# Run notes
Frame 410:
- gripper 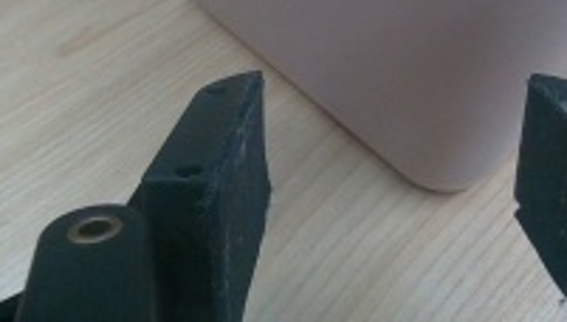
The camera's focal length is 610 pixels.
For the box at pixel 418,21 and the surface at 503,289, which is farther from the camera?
The surface at 503,289.
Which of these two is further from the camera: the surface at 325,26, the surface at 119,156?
The surface at 119,156.
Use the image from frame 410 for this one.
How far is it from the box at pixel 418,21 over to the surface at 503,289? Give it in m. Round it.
0.10 m.
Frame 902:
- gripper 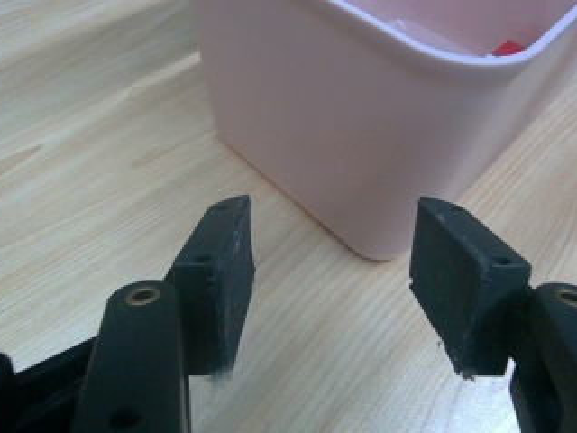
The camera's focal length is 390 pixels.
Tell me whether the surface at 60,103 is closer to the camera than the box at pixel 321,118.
No.
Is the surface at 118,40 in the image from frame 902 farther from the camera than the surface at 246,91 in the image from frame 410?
Yes.
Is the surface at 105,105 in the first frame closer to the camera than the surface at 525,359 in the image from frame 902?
No.
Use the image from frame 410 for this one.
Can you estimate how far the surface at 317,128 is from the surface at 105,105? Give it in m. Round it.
0.08 m.
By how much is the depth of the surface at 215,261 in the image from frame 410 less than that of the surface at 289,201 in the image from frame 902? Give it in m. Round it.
0.15 m.
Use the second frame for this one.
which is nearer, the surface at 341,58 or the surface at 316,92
The surface at 341,58.
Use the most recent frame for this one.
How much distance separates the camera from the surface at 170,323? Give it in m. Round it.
0.06 m.
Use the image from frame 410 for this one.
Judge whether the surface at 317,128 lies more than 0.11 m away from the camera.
Yes.
